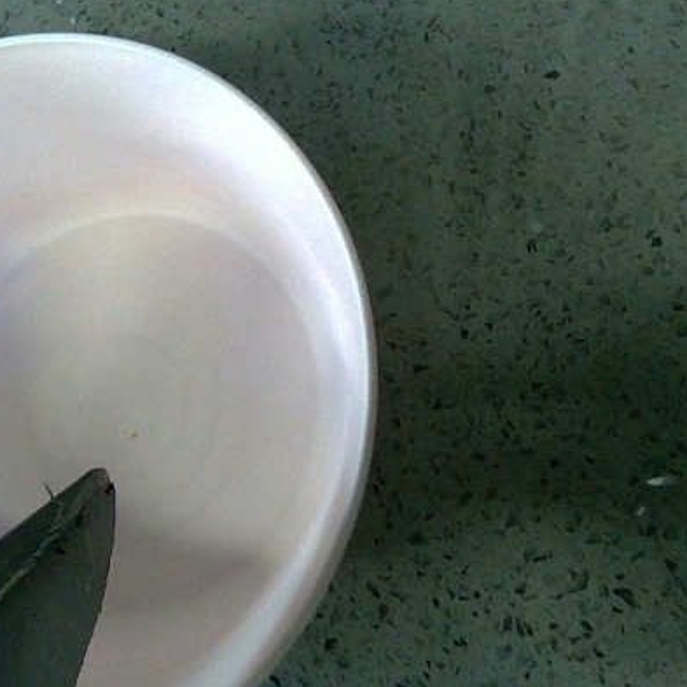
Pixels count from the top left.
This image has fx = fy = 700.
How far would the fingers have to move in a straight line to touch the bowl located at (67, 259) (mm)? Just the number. 96
